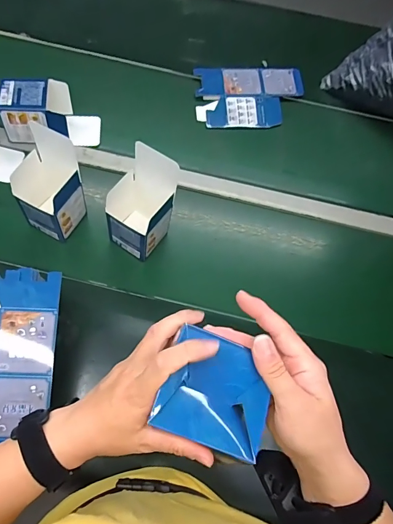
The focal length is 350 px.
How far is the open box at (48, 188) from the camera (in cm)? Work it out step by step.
Edge pixels: (49, 129), (49, 236)
Real size ≈ 18.6 cm
Size in the image = 236 - 129 = 107 px
Distance = focal length × real size / size in the image = 350 × 18.6 / 107 = 60.8 cm
